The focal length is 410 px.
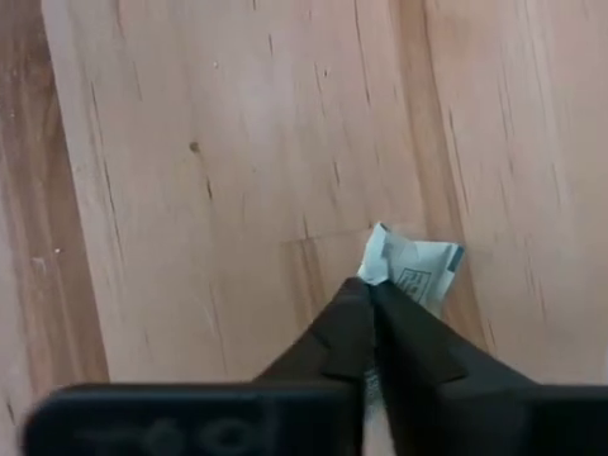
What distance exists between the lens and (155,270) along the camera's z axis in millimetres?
98

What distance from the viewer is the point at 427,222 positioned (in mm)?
100

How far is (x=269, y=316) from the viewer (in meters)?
0.099

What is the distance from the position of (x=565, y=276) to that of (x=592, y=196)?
0.073 ft

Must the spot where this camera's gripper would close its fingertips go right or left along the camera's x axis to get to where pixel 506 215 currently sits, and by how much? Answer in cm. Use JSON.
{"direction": "right", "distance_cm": 3.3}

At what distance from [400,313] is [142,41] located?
8.4cm

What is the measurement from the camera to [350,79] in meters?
0.099

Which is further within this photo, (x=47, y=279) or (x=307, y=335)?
(x=47, y=279)

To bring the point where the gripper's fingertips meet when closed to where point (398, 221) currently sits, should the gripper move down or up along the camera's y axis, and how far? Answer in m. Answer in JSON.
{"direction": "up", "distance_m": 0.022}

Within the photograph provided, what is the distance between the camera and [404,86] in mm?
100

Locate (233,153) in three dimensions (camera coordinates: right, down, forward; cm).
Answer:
(-1.6, -1.7, 9.8)

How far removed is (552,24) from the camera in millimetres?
101

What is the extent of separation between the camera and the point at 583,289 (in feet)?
0.334

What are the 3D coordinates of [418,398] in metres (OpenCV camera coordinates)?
(0.018, 0.027, 0.062)

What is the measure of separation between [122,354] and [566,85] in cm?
12.9

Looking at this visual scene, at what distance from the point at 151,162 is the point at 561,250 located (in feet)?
0.343

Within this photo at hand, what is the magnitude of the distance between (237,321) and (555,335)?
8.2 centimetres

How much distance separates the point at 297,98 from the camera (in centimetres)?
9.9

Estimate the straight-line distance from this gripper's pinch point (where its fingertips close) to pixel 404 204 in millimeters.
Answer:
28

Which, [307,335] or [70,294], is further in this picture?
[70,294]

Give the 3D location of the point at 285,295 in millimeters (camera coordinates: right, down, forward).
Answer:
(-4, 16, 99)

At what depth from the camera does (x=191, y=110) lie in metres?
0.098

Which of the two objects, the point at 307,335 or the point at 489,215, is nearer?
the point at 307,335

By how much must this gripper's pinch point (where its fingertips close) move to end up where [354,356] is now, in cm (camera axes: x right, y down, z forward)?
(-1.1, 0.1, -4.2)

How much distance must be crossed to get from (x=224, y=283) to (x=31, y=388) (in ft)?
0.160
